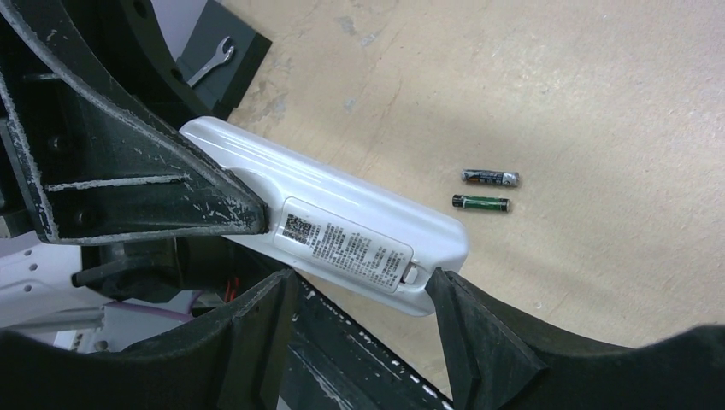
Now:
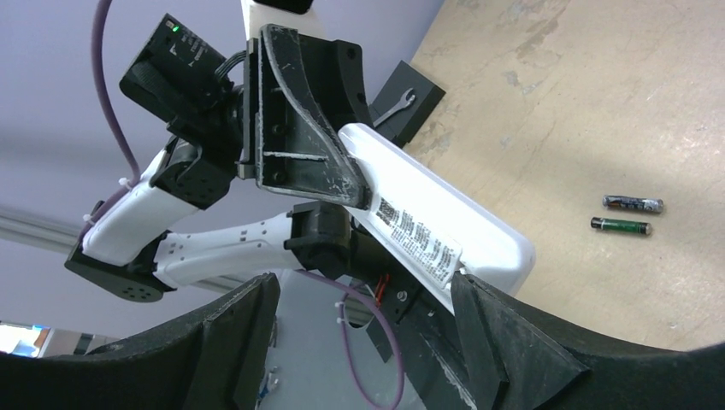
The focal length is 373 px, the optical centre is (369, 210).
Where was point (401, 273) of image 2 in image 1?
[253, 273]
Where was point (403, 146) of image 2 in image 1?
[231, 114]
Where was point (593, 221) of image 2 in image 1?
[454, 199]
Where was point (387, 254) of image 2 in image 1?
[232, 254]
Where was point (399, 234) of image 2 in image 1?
moved
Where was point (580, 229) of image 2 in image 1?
[441, 208]
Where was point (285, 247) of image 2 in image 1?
[76, 283]
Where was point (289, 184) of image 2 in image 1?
moved
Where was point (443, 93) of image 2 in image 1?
[269, 43]
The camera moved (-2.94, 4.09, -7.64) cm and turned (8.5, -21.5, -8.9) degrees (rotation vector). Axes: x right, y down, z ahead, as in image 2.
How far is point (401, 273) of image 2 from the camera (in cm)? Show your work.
Same point in image 1: (253, 273)
Lens distortion: small
Corrected for the turn = (253, 273) rotated by (-8.5, 21.5, 8.9) degrees = (382, 320)
Shift in y = 320 − 273 = 47 px
Pixels from centre = 320 − 210 = 110 px
Depth = (focal length × move down − pixels from centre × move ahead) ÷ shift = (373 × 4.09 − 110 × (-7.64)) ÷ 47 = (1525.57 − (-840.4)) ÷ 47 = 2365.97 ÷ 47 = 50.3 cm
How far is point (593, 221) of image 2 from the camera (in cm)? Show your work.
Same point in image 1: (454, 199)
Lens distortion: small
Corrected for the turn = (454, 199) rotated by (-8.5, 21.5, 8.9) degrees = (621, 286)
Shift in y = 286 − 221 = 65 px
Pixels from centre = 286 − 210 = 76 px
Depth = (focal length × move down − pixels from centre × move ahead) ÷ shift = (373 × 4.09 − 76 × (-7.64)) ÷ 65 = (1525.57 − (-580.64)) ÷ 65 = 2106.21 ÷ 65 = 32.4 cm
